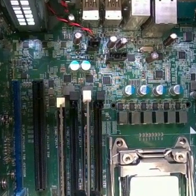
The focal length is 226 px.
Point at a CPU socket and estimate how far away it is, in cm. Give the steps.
Position in the image: (152, 183)
Endpoints: (110, 185), (193, 183)
Apparent span = √((193 - 110)² + (185 - 183)²) = 83 px
Actual span ≈ 7.3 cm
Depth = focal length × actual span / apparent span = 226 × 7.3 / 83 = 19.9 cm
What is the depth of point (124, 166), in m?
0.189
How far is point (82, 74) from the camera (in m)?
0.191
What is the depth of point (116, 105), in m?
0.193
